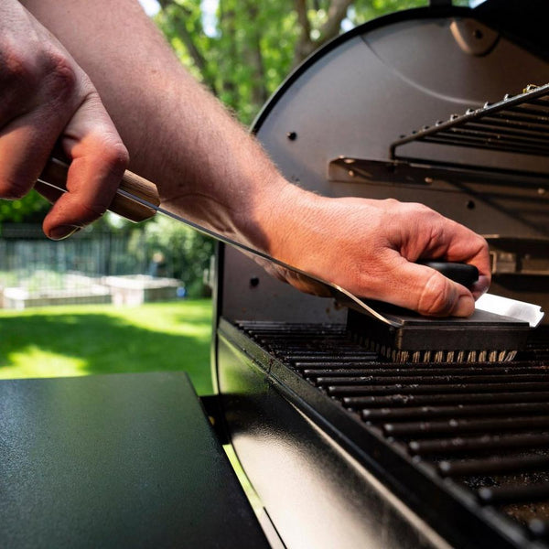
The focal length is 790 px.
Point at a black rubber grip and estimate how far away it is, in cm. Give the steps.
Pixel: (455, 271)
Opposite edges: (418, 262), (478, 278)
Span in the image = √((478 - 418)² + (278 - 262)²) = 62 px
True span ≈ 4.1 cm
Depth = focal length · true span / span in the image = 790 · 4.1 / 62 = 52.2 cm
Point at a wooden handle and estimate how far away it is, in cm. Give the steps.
Pixel: (119, 199)
Opposite edges: (42, 171), (157, 205)
Span in the image = √((157 - 42)² + (205 - 171)²) = 120 px
True span ≈ 6.9 cm
Depth = focal length · true span / span in the image = 790 · 6.9 / 120 = 45.4 cm
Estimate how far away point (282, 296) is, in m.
0.67
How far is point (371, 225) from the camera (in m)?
0.53
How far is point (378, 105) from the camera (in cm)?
65.9
